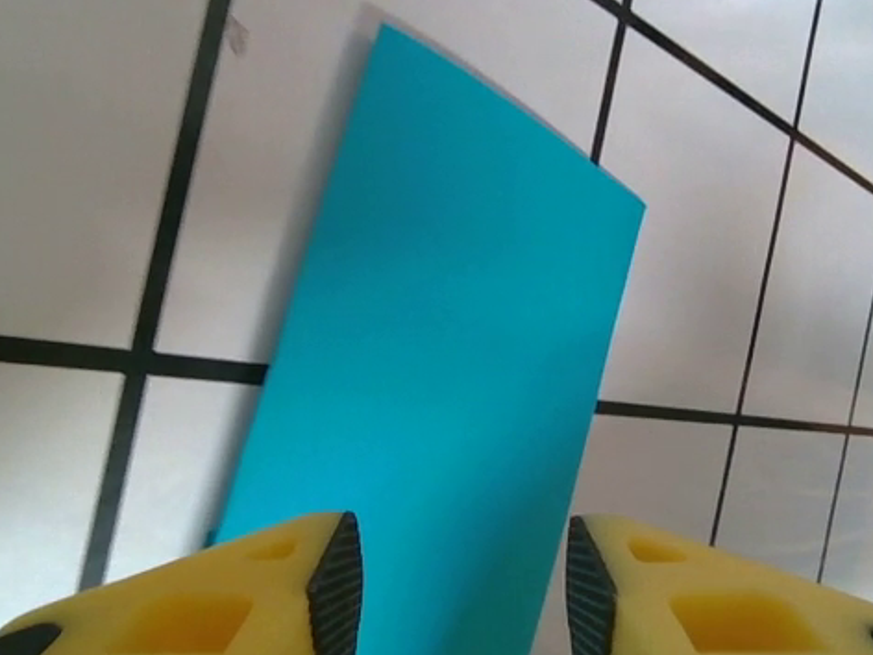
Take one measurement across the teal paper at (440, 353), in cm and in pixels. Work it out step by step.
True size: about 12.1 cm
Opposite edges: (358, 643), (512, 104)
Size in the image = sqrt((512 - 358)^2 + (643 - 104)^2) = 561 px
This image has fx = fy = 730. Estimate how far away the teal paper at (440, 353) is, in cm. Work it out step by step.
Distance = focal length * true size / size in the image = 730 * 12.1 / 561 = 15.7 cm
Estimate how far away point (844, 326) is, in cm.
29.8
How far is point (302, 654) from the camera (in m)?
0.066
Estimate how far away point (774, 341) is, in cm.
25.9
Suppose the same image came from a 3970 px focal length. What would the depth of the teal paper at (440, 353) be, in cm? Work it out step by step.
Distance = focal length * true size / size in the image = 3970 * 12.1 / 561 = 85.6 cm
